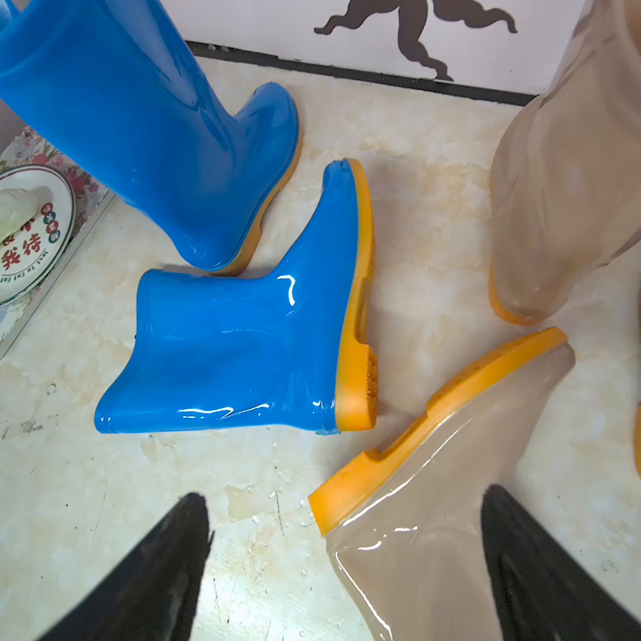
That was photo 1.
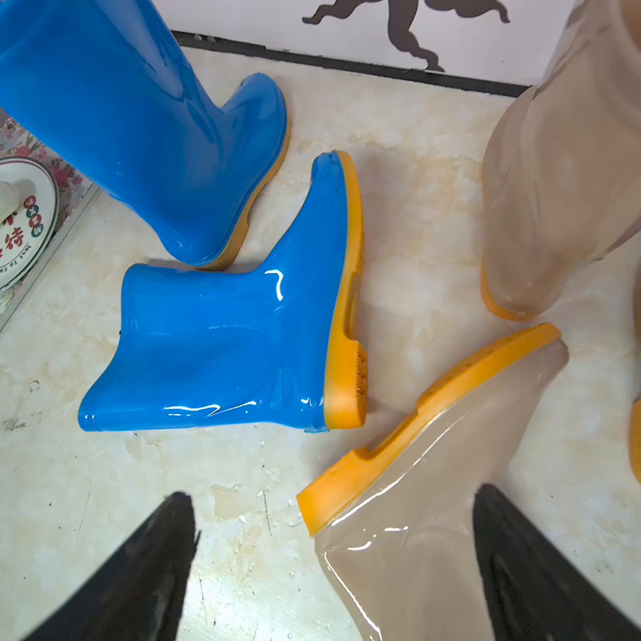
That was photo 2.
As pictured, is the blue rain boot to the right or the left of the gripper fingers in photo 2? left
